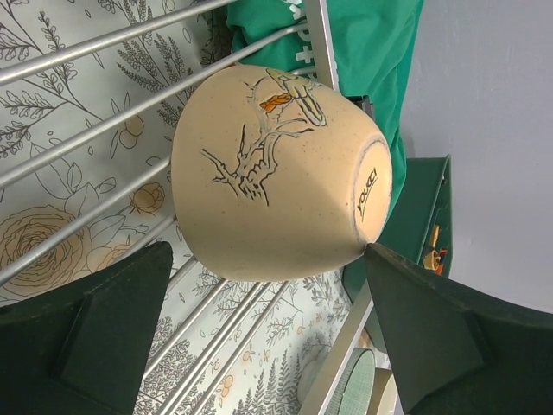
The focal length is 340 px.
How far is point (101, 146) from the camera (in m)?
0.157
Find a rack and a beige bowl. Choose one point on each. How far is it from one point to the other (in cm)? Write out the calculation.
Rack: at (28, 68), depth ≈ 12.1 cm
Beige bowl: at (281, 166), depth ≈ 11.6 cm
Difference across the image ≈ 9.8 cm
Depth difference = 12.1 - 11.6 = 0.5 cm
Straight-line distance = sqrt(difference across the image^2 + depth difference^2) = sqrt(9.8^2 + 0.5^2) = 9.8 cm
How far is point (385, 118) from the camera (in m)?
0.302
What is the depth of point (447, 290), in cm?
9.2
